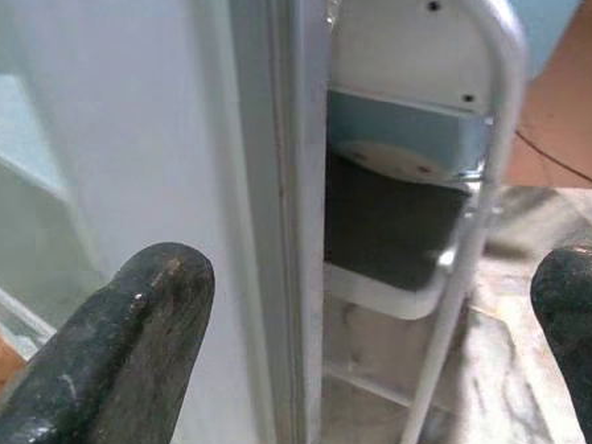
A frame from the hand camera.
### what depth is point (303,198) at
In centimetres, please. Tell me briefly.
Point (303,198) has a depth from the camera of 31.9 centimetres.

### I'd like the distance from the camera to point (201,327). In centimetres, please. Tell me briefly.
The camera sees point (201,327) at a depth of 10.2 centimetres.

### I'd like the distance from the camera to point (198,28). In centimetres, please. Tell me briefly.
From where the picture was taken, point (198,28) is about 26.5 centimetres away.

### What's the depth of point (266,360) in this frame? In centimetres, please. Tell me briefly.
Measured from the camera, point (266,360) is 44.2 centimetres away.

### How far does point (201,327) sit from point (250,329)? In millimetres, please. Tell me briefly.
The direct distance between point (250,329) and point (201,327) works out to 323 millimetres.

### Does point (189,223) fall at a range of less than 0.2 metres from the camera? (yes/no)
No

